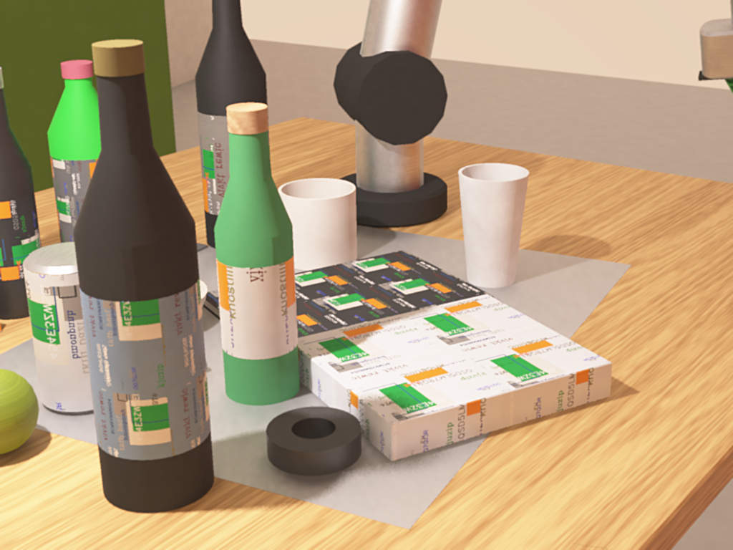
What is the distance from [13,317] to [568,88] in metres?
4.569

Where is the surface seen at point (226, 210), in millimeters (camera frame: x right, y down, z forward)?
(-105, -49, 840)

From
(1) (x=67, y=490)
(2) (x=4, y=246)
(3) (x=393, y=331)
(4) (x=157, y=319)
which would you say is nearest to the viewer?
(4) (x=157, y=319)

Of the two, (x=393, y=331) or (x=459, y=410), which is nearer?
(x=459, y=410)

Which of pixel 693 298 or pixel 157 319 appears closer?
pixel 157 319

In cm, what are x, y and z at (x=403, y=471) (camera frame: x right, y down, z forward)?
(2.6, 13.7, 78.2)

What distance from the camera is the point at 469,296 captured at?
1.062 m

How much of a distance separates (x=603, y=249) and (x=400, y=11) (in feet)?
1.131

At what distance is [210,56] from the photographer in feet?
3.841

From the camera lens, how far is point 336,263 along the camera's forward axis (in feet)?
3.834

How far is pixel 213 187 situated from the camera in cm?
121.1

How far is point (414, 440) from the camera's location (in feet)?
2.621

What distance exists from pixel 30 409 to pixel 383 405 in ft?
0.832

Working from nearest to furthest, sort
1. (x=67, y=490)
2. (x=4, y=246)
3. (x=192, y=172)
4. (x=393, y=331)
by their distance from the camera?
(x=67, y=490)
(x=393, y=331)
(x=4, y=246)
(x=192, y=172)

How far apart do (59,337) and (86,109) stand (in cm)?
32.1

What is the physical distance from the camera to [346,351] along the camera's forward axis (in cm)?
90.1

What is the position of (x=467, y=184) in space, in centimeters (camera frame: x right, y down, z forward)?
(9.7, -8.7, 107.7)

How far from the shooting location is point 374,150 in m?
1.293

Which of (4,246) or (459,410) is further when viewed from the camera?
(4,246)

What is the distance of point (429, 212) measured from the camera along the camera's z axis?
1302mm

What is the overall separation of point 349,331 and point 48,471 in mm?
272

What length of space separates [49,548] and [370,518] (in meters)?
0.204

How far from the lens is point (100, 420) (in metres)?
0.729
